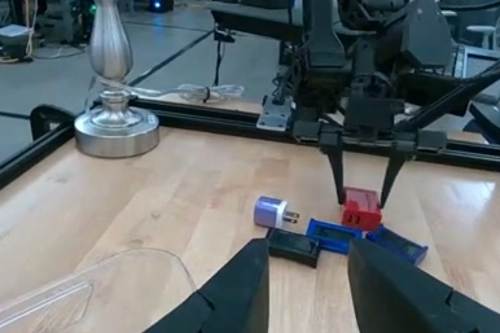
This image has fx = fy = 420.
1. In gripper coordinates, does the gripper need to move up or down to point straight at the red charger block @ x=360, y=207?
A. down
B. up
A
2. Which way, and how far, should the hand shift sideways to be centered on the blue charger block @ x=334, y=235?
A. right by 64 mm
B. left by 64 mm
A
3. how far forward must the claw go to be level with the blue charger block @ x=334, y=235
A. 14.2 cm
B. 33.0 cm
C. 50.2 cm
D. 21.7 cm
B
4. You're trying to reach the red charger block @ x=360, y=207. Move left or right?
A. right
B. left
A
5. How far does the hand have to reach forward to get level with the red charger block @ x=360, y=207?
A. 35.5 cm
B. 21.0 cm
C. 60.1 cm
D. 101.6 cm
A
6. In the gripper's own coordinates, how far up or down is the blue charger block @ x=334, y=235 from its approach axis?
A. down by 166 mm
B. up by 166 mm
A
